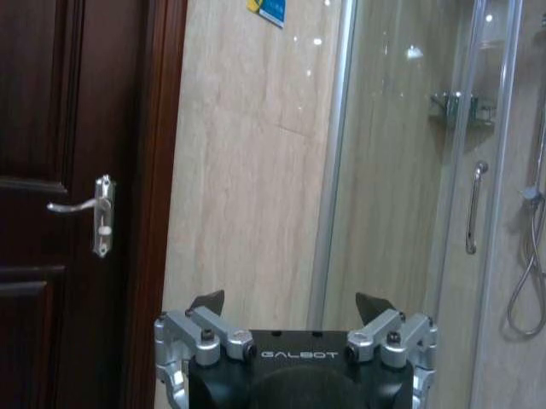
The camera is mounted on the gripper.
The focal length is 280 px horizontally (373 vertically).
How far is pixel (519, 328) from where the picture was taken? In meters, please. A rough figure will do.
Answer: 1.04
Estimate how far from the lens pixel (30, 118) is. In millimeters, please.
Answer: 573
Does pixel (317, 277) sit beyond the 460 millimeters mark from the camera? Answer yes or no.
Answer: Yes.
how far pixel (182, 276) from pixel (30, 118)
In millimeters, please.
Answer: 400
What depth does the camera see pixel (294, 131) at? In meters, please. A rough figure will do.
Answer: 0.86
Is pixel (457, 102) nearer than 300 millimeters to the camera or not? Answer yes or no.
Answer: No.
